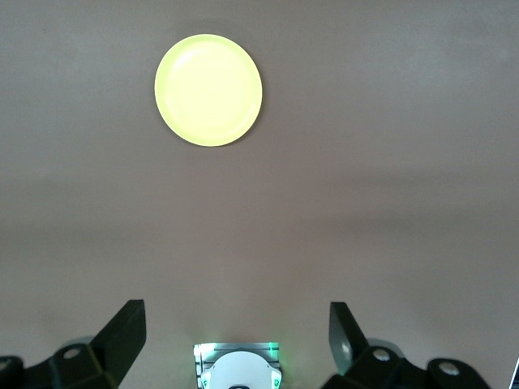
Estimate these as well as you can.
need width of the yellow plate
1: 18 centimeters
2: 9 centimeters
1

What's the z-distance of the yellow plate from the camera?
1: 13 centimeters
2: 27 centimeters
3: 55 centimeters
3

